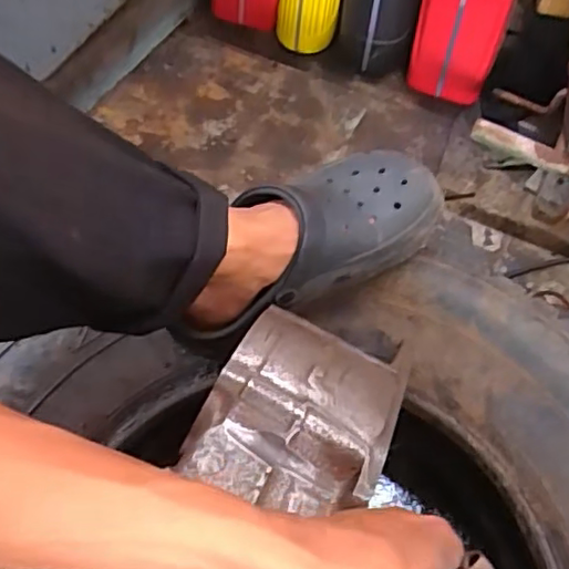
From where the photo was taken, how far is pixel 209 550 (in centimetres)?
31.7

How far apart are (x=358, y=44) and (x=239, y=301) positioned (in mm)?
598

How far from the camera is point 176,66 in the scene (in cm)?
103.0

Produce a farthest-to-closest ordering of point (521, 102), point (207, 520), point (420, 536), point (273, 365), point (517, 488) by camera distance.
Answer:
point (521, 102)
point (517, 488)
point (273, 365)
point (420, 536)
point (207, 520)

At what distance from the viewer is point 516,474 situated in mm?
566

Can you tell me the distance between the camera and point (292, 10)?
3.247ft

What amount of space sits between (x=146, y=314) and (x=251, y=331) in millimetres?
80

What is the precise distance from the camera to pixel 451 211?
89.4 cm

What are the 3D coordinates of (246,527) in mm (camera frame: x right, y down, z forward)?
(-18, 115, 318)

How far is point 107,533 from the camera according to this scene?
0.312 m

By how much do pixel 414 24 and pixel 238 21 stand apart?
0.301 m

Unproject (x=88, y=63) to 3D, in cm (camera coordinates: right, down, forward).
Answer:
(-30.0, -33.7, 99.2)

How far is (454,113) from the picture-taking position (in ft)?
3.161

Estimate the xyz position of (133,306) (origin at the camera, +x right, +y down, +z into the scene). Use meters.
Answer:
(-0.107, 0.015, 0.465)

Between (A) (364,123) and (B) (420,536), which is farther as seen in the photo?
(A) (364,123)

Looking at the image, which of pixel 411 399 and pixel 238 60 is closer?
pixel 411 399

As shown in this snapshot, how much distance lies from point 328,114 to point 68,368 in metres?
0.555

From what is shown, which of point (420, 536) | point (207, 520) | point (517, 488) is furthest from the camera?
point (517, 488)

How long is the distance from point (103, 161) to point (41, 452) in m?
0.168

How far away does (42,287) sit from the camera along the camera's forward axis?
398 mm

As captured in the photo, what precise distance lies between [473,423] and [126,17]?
2.613 feet

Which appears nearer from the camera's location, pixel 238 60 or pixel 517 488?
pixel 517 488

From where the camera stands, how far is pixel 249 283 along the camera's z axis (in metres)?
0.541
